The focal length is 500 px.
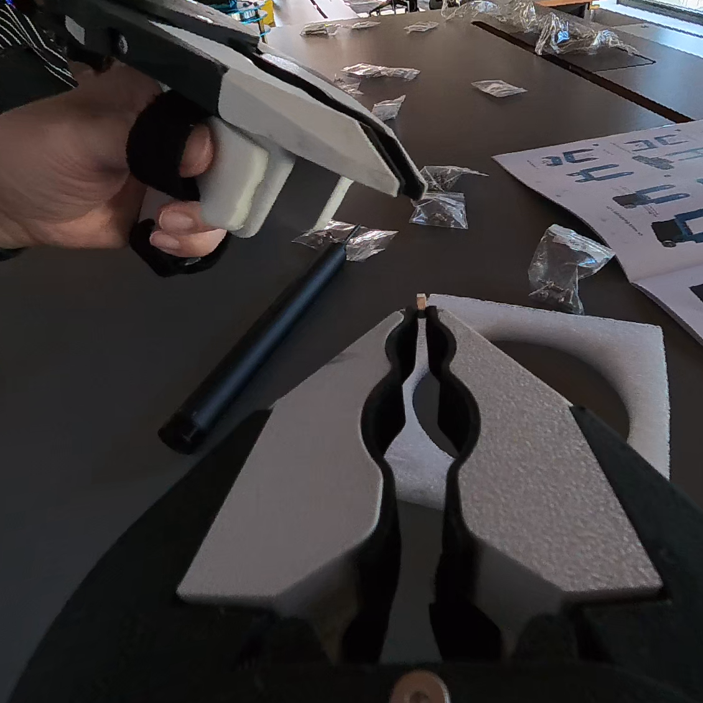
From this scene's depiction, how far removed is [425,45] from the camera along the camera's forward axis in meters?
0.754

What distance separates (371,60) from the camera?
2.339ft

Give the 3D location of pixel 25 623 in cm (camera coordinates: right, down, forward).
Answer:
(-10.4, 8.9, 18.4)

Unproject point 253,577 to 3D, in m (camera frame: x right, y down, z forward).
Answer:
(-0.012, 0.030, 0.069)

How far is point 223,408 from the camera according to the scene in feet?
0.769

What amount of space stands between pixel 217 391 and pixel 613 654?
0.201 m

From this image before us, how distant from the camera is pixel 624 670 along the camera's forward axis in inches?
2.04

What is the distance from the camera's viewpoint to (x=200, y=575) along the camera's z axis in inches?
2.77

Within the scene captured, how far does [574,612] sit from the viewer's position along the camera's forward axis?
59 millimetres

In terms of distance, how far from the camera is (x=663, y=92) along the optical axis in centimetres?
49.8

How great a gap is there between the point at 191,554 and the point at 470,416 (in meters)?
0.051

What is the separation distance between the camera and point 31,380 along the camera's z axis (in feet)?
0.921

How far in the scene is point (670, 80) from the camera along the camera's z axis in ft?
1.731

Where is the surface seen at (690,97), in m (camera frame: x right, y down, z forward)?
(0.358, -0.268, 0.476)

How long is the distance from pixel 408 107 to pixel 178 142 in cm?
43.1
